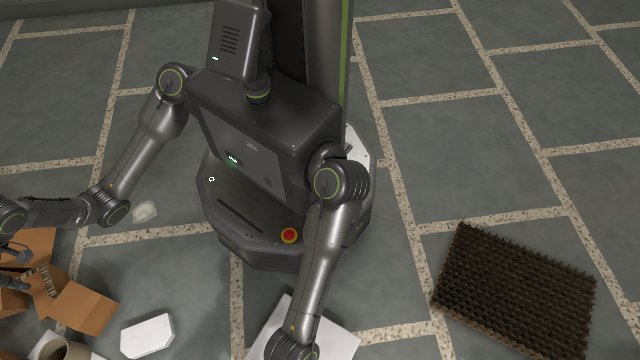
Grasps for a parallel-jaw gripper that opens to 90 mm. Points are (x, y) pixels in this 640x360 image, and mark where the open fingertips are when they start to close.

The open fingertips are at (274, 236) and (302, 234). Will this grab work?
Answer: Yes

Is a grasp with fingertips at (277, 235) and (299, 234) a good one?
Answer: Yes

